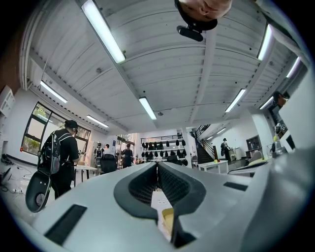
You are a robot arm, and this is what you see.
The spot at pixel column 122, row 76 has a depth from the camera of 1.39m.
Of the two, the spot at pixel column 114, row 125 and the spot at pixel column 99, row 101, the one nearest the camera is the spot at pixel column 99, row 101.
Seen from the camera, the spot at pixel column 192, row 143 lies at a depth of 5.46m.
Along the camera's viewing axis, the spot at pixel column 89, row 125 is 3.78m out.
The estimated distance from the spot at pixel column 118, row 124 to the spot at pixel column 129, row 78 is 3.09m.
From the lens, the spot at pixel column 118, row 124 is about 4.09m away.
